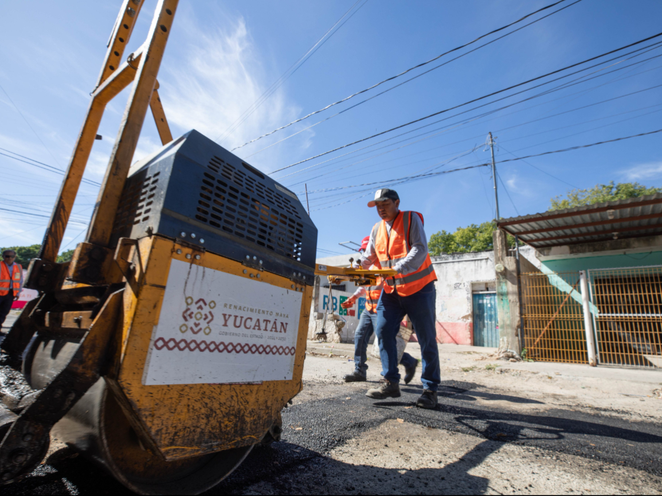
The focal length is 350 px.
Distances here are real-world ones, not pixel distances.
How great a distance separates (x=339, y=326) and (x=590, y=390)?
6.79 metres

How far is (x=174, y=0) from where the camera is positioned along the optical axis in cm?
156

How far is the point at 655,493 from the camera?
4.58ft

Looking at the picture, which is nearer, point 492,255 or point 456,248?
point 492,255

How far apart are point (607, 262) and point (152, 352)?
1111cm

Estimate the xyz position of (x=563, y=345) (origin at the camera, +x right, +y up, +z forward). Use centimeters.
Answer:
(540, -228, 812)

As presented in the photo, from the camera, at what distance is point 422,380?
291cm

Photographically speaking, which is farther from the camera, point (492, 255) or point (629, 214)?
point (492, 255)

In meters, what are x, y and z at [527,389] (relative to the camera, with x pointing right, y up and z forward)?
(2.32, -1.67, 4.11)

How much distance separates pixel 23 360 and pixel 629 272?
34.9 feet

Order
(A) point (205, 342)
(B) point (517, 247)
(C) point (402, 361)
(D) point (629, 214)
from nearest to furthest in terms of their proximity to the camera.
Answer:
(A) point (205, 342) < (C) point (402, 361) < (D) point (629, 214) < (B) point (517, 247)

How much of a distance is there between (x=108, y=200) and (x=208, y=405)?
0.87 metres

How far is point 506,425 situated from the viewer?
2.34 metres

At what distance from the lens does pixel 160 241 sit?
42.7 inches

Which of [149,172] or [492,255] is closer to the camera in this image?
[149,172]

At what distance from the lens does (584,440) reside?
2053 mm

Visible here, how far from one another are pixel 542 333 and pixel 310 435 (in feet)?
26.3

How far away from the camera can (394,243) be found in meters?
3.14

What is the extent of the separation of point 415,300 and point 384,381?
1.33 m

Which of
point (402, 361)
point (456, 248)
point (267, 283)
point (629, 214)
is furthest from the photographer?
point (456, 248)

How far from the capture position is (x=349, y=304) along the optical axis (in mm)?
4030

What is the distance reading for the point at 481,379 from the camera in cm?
466

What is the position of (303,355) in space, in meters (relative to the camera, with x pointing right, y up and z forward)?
(-0.13, -0.52, 1.65)
